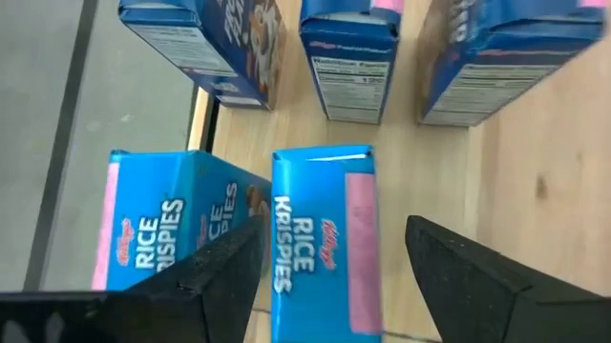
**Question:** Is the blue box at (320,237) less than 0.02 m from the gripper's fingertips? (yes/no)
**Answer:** yes

